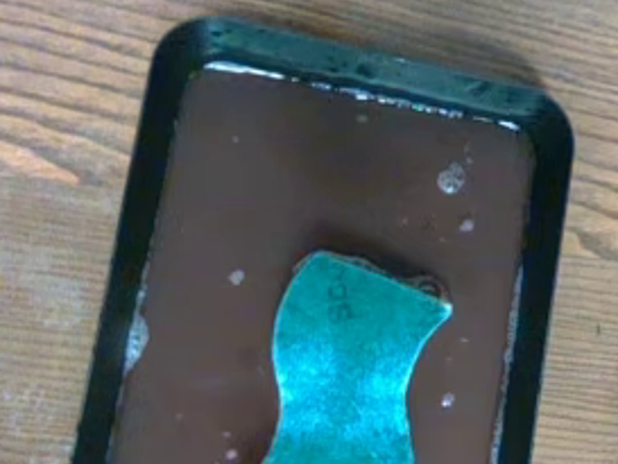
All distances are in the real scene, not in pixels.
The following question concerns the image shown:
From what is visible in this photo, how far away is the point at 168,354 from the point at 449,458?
0.138 metres

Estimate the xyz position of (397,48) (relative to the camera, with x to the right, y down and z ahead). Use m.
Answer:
(0.045, -0.092, 0.374)

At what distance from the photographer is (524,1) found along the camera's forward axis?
1.248 feet

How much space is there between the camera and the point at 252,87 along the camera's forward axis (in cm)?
36.4

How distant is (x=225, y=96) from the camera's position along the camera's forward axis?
0.363m

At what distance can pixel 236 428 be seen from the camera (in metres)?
0.339

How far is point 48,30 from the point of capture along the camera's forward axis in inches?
14.64

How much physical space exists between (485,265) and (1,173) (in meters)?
0.226

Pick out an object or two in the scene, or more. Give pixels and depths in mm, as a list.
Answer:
- wet brown tray [202,211]: 354 mm
- sponge [342,399]: 319 mm

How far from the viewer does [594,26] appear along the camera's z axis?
38.0 cm

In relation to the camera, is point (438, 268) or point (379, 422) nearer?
point (379, 422)

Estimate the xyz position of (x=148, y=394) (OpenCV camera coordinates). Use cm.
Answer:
(-7.0, 7.3, 34.1)

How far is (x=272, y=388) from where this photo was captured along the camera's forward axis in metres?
0.342

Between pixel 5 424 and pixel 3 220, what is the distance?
90 millimetres

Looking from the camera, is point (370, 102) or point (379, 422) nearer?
point (379, 422)

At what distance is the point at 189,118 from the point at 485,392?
0.191 meters

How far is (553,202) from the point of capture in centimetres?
34.5
